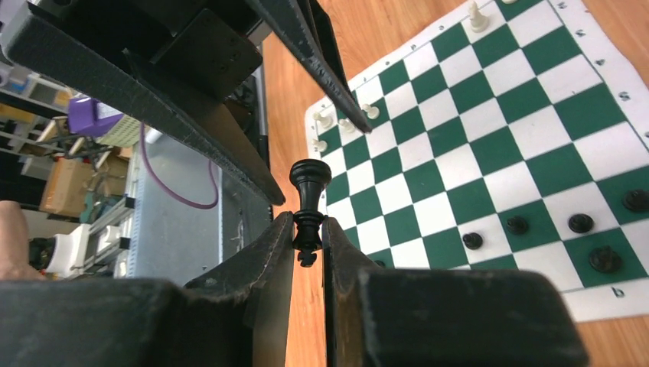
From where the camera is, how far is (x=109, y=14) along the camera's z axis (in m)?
0.138

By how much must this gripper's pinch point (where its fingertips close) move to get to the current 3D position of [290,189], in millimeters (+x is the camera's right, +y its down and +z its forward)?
(-39, -7, 333)

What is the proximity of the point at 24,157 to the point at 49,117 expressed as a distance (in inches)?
19.77

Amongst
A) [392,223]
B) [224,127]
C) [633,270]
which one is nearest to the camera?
[224,127]

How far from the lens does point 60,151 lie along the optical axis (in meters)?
3.519

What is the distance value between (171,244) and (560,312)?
731 mm

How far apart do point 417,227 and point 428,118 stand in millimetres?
123

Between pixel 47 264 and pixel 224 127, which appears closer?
pixel 224 127

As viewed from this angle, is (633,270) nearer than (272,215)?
Yes

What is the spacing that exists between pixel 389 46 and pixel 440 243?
10.51 inches

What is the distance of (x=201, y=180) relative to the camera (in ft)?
2.169

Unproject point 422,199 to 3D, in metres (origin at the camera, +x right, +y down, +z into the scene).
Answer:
(0.106, 0.018, 0.343)

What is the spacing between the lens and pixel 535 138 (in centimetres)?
28.9

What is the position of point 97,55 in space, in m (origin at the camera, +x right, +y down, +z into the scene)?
(-0.087, -0.049, 0.126)

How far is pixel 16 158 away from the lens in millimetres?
3474

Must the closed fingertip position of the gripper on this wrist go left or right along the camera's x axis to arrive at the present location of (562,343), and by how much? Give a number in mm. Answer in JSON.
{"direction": "right", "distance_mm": 28}

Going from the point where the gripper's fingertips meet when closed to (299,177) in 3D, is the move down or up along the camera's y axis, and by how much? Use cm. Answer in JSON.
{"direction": "up", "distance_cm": 2.0}

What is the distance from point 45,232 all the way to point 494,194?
4.234 m

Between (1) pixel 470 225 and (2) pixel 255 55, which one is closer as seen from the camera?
(2) pixel 255 55

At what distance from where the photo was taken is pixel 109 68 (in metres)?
0.130

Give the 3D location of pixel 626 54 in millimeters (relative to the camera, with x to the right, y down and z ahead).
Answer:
(247, -103, 264)

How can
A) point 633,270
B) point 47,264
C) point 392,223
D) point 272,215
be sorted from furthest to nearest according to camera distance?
point 47,264
point 272,215
point 392,223
point 633,270

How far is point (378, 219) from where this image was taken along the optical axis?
372mm

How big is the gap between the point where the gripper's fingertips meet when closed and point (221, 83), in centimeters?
9.7

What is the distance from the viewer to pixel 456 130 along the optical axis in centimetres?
34.0

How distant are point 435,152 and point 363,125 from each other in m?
0.221

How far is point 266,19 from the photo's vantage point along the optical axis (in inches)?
5.12
